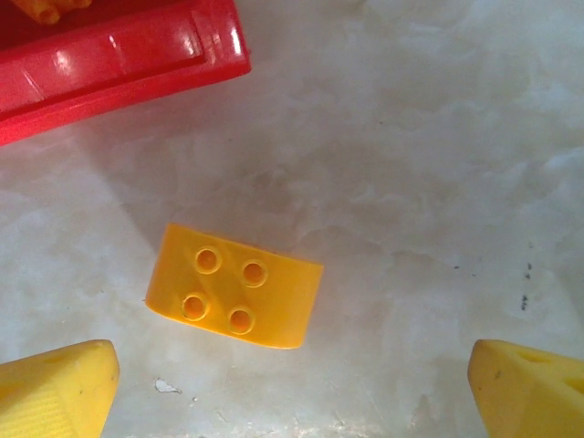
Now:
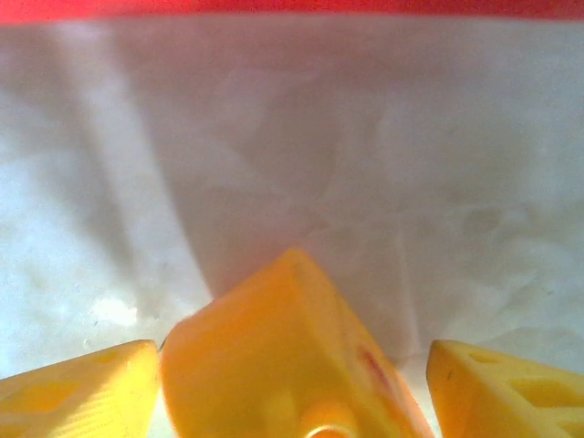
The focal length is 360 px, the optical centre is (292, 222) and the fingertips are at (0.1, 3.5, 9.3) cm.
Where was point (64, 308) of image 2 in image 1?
[48, 306]
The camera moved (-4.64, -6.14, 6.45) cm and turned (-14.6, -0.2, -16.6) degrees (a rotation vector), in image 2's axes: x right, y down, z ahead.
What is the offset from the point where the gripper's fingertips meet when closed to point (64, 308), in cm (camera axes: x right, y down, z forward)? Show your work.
Same point in image 1: (48, 306)
Lens distortion: small
With the camera's turn undone = (48, 306) rotated by (14.6, 0.2, 16.6) degrees = (50, 142)
Disparity in y = 142 - 308 = -166 px
Pixels from centre = 142 - 222 = -80 px
Depth = (focal length × move down - pixels from centre × move ahead) / disparity = (360 × (-6.14) - (-80) × 6.45) / (-166) = (-2210.4 - (-516)) / (-166) = -1694.4 / (-166) = 10.2 cm
Right of the camera = (x - centre x) × depth / focal length = (64 - 292) × 10.2 / 360 = -6.5 cm
Down from the camera = (y - centre y) × depth / focal length = (308 - 222) × 10.2 / 360 = 2.4 cm
From the fingertips = (right, down, depth) - fingertips = (-6.5, 2.4, 10.2) - (0.1, 3.5, 9.3) = (-6.6, -1.1, 0.9) cm
Between the fingers? no
